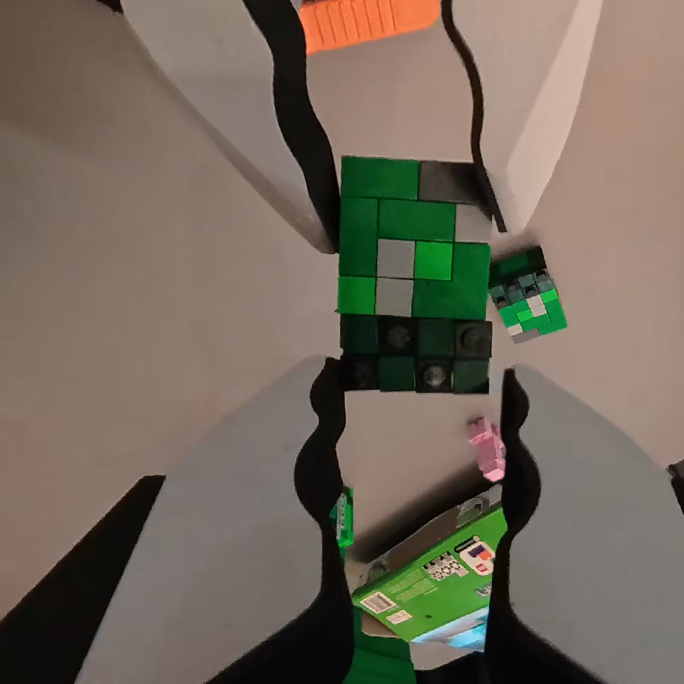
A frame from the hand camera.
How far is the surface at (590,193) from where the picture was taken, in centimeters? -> 28.5 cm
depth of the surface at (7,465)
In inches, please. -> 18.3 in
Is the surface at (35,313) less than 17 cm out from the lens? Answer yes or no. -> no
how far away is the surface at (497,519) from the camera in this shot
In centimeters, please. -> 43.5 cm
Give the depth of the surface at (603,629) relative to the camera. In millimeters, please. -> 62 mm
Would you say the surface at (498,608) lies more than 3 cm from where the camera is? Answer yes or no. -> yes
